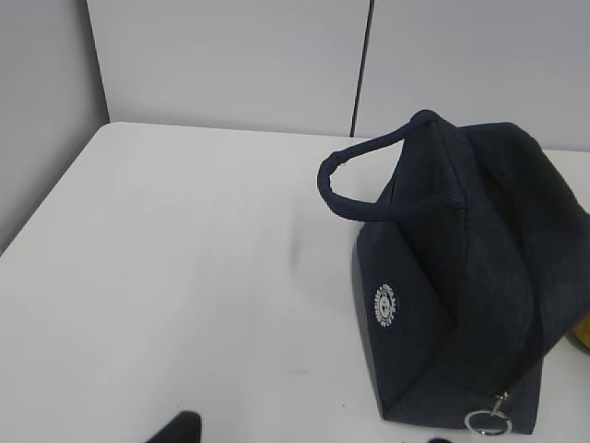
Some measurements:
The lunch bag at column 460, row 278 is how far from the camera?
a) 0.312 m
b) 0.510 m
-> a)
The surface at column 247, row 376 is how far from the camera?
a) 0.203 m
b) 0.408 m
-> b)
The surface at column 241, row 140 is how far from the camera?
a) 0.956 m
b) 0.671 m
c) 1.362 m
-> b)
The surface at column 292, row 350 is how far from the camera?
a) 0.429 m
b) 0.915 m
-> a)
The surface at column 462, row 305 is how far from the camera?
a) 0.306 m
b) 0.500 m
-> a)
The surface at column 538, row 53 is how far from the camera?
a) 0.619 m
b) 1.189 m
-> a)
